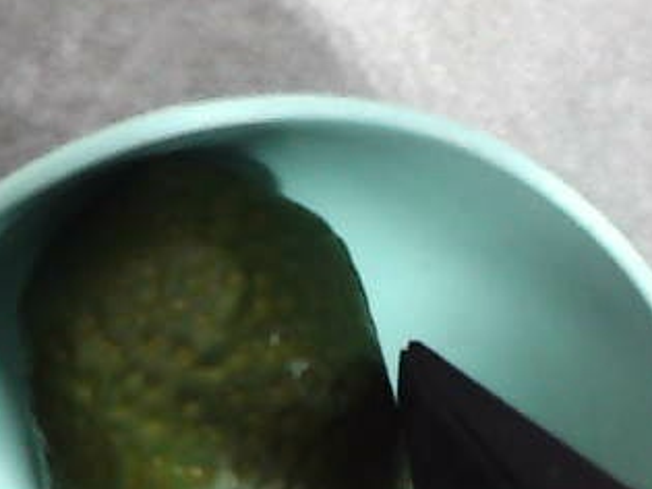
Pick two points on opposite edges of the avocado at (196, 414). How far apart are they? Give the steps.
Physical size ~ 4.2 cm
Edge pixels: (41, 441), (386, 381)
Size in the image = sqrt((386 - 41)**2 + (441 - 381)**2) = 350 px
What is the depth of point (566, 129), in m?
0.18
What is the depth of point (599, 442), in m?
0.14
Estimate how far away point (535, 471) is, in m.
0.09
